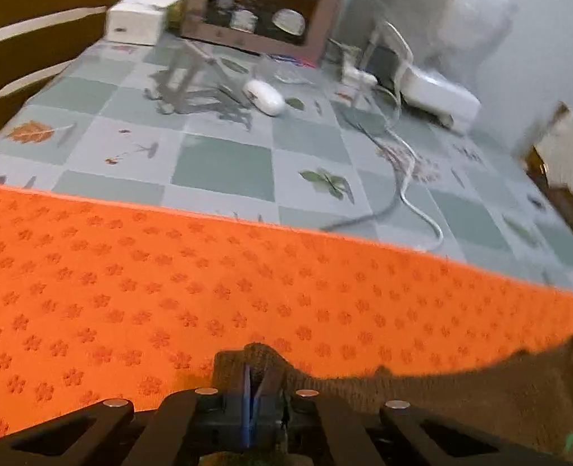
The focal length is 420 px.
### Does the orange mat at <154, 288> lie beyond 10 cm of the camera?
Yes.

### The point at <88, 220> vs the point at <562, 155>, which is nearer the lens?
point at <88, 220>

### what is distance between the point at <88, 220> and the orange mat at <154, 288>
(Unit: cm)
8

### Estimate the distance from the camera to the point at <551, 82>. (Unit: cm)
103

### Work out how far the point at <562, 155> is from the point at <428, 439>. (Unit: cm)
122

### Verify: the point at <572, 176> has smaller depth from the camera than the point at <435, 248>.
No.

